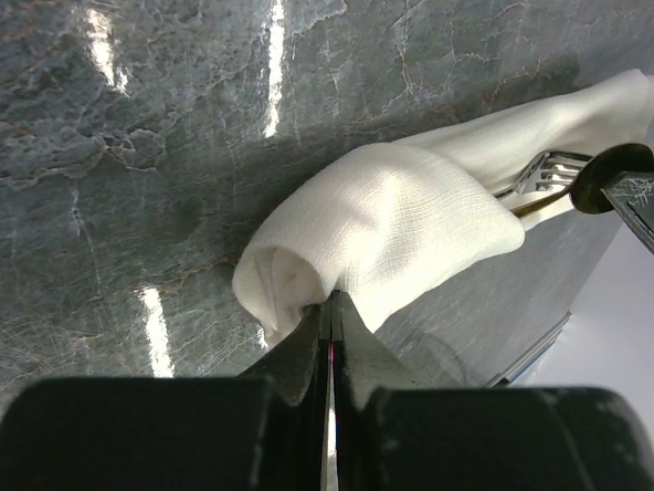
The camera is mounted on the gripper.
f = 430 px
**Question:** What's the depth to the point at (232, 208)? [m]
**Answer:** 0.13 meters

**Question:** Which of the point at (270, 123) and the point at (41, 179) is at the greater distance from the camera?
**Answer:** the point at (270, 123)

**Question:** What's the depth of the point at (254, 138) in this frame? [m]
**Answer:** 0.12 meters

**Question:** What depth would a depth sensor at the camera report for the point at (422, 340)? [m]
**Answer:** 0.31 meters

**Question:** How far are the point at (232, 208) and the point at (41, 179) from each other? [m]
**Answer:** 0.05 meters

**Question:** How far away does the point at (482, 331) sit from the point where this was shot? [m]
**Answer:** 0.40 meters

